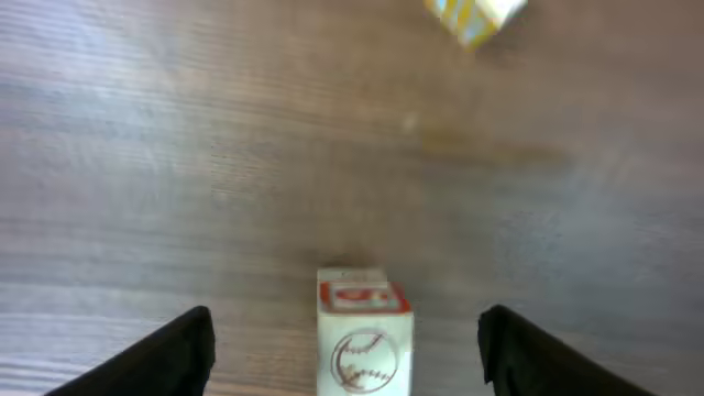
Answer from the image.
Operator: Calling sorted(objects, key=lambda o: o.y) on pixel coordinates with y pointing down, which is last, the tower or the yellow-faced cube at pixel [473, 17]?
Robot: The tower.
Operator: If the robot finishes with the yellow-faced cube at pixel [473, 17] and moves on to the tower, is its sideways motion in the image to the left or right?
Robot: Left.
Operator: If this photo were printed on thin paper and viewed through the back against a light, would the tower appear to the left or right of the yellow-faced cube at pixel [473, 17]?
Robot: Right.
